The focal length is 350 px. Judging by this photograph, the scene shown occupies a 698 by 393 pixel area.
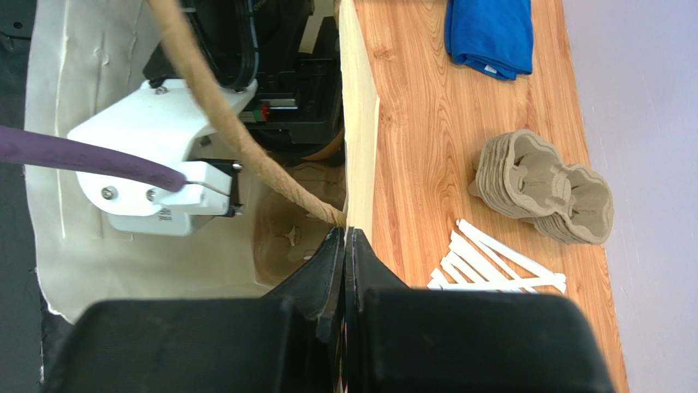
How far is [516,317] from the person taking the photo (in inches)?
1.28

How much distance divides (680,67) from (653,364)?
47.7 centimetres

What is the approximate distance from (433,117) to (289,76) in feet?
1.244

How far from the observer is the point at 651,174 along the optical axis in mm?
563

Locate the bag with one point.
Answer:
(360, 140)

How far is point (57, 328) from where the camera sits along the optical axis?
0.998 feet

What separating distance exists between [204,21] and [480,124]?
48.0 centimetres

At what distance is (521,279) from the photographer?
0.537 m

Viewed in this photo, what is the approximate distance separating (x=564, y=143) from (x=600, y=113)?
0.281 feet

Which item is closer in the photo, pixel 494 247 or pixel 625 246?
pixel 494 247

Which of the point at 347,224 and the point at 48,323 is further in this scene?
the point at 48,323

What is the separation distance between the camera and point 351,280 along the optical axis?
3.54 inches

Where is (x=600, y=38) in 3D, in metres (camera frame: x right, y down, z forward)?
(0.453, -0.277, 0.616)

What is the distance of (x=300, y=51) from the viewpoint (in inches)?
7.63

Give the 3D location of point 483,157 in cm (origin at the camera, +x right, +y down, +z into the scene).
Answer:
(18.9, -5.1, 47.7)

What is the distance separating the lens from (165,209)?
13.9cm

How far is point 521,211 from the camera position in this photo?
45.1 cm

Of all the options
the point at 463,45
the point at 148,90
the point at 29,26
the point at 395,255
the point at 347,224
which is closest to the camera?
the point at 347,224
